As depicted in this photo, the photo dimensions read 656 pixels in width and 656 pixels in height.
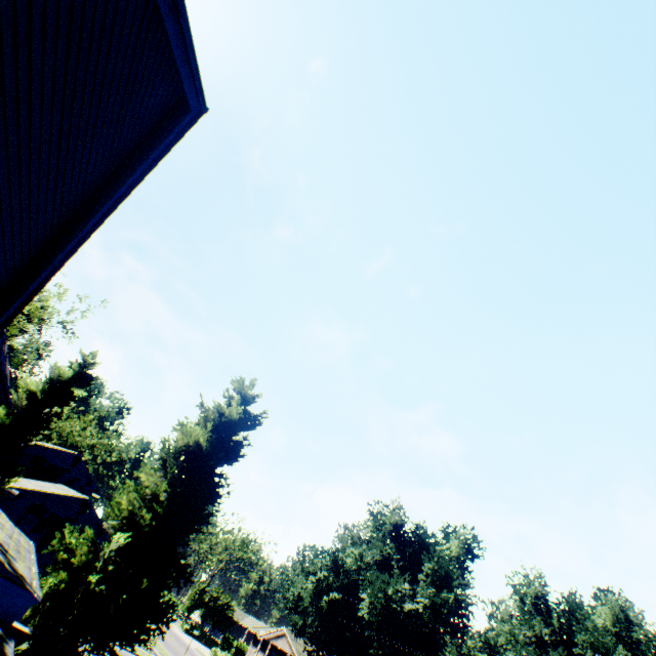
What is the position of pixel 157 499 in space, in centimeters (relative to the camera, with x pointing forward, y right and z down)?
(1777, -924, 930)

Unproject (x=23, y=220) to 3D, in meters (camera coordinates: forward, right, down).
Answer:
(6.05, -5.62, -1.97)

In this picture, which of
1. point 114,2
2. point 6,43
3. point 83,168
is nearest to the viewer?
point 6,43

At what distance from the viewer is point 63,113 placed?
4.84 metres

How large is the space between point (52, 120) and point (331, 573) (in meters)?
44.5

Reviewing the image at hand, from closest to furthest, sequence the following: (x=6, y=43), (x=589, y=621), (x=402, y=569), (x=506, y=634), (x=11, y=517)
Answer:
(x=6, y=43), (x=11, y=517), (x=402, y=569), (x=589, y=621), (x=506, y=634)

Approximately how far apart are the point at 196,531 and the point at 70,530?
6194 mm

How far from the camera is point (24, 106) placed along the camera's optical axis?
4.29m

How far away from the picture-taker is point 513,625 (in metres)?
46.5

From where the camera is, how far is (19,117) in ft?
14.3

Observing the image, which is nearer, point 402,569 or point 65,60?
point 65,60

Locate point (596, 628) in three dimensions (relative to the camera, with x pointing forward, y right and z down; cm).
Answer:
(4044, 3305, 3709)

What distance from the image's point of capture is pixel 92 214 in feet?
23.0

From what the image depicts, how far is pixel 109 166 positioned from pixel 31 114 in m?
2.41

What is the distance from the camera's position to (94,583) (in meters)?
14.6

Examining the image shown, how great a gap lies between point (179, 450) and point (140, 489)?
10.3ft

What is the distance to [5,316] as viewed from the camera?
746 cm

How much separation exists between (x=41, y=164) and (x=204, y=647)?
229ft

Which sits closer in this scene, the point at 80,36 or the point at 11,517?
the point at 80,36

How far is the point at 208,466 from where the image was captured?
62.2 ft

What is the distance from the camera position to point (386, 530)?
4041 centimetres

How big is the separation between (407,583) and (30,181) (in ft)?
142

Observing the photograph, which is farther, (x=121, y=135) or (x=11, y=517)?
(x=11, y=517)
